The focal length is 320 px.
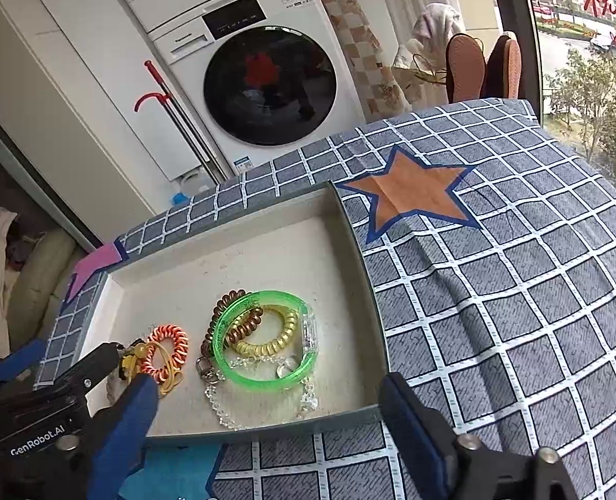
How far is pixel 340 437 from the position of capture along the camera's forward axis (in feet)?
0.55

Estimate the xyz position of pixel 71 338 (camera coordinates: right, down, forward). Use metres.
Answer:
(-0.324, 0.113, 0.333)

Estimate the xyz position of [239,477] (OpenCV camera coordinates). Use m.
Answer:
(-0.041, 0.146, 0.162)

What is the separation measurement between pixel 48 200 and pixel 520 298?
128.2 cm

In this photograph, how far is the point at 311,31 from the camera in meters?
0.96

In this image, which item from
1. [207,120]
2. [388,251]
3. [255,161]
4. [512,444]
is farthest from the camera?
[255,161]

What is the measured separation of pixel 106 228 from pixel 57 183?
26.3 cm

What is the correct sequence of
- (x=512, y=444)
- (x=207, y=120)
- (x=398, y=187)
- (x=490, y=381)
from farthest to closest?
(x=207, y=120), (x=398, y=187), (x=490, y=381), (x=512, y=444)

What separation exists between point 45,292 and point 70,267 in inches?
8.03

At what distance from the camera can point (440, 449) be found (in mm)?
62

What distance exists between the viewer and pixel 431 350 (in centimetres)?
18.8

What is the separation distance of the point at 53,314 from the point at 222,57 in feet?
3.49

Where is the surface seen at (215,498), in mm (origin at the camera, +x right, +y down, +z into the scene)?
(-57, 162, 154)

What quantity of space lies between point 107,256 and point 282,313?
1.200 feet

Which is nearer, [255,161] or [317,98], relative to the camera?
[317,98]

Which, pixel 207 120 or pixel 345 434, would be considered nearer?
pixel 345 434

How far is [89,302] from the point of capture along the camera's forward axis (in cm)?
37.3

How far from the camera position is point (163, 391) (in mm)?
219

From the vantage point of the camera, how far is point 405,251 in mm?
253

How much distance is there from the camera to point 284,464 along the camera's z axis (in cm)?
16.3

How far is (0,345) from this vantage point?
25.26 inches

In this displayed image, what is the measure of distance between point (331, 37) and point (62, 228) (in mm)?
1261

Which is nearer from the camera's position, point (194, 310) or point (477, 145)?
point (194, 310)
